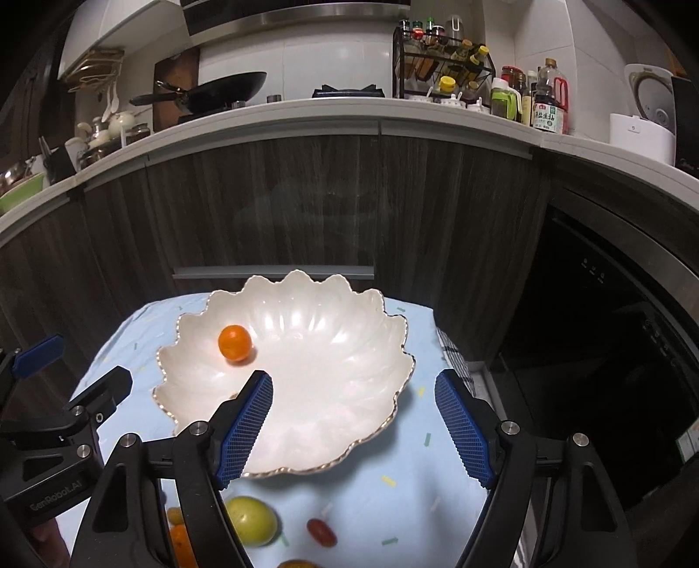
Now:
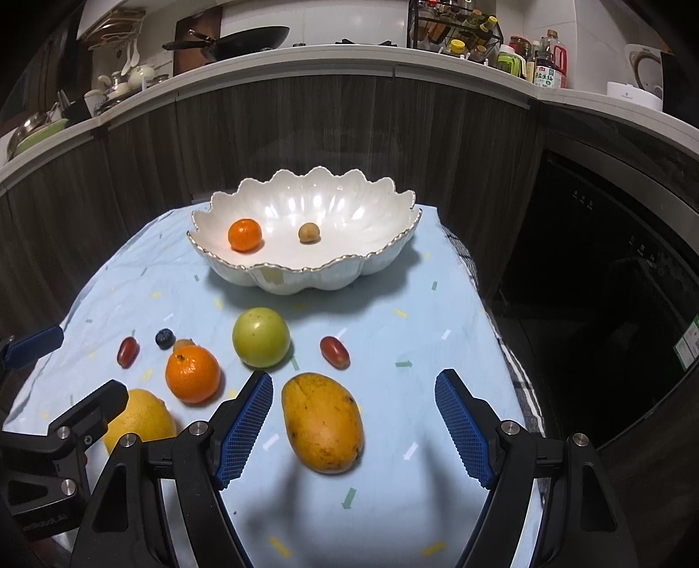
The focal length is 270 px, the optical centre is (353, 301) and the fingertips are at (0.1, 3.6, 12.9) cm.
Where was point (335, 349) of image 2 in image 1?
[321, 532]
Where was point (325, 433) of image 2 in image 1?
out of view
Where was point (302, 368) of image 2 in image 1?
[292, 545]
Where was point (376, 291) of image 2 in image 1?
[363, 453]
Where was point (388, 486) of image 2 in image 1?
out of view
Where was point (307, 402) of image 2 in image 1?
out of view
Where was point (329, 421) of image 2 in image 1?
out of view
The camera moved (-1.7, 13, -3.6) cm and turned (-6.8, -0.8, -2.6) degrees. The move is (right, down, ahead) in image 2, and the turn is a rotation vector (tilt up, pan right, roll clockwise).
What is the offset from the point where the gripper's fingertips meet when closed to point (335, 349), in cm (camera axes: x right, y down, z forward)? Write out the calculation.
Match in image 1: (321, 532)
Lens distortion: too large to triangulate
Depth by eye ≈ 21.4 cm
Right of the camera = (x − centre x) × depth / focal length = (335 − 353) × 21.4 / 270 = -1.4 cm
Down from the camera = (y − centre y) × depth / focal length = (349 − 301) × 21.4 / 270 = 3.8 cm
From the fingertips = (right, down, depth) − fingertips = (-1.4, 3.8, 21.4) − (0.1, 3.6, 12.9) = (-1.5, 0.2, 8.5) cm
Is that point where the fingertips would close? no
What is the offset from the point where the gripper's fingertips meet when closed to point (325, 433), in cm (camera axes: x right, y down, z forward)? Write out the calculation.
Match in image 1: out of view, so can't triangulate
Depth by eye ≈ 14.2 cm
Right of the camera ≈ -1.6 cm
Down from the camera ≈ 7.6 cm
From the fingertips = (right, down, depth) − fingertips = (-1.6, 7.6, 14.2) − (0.1, 3.6, 12.9) = (-1.7, 4.0, 1.3) cm
Is that point where the fingertips would close? no
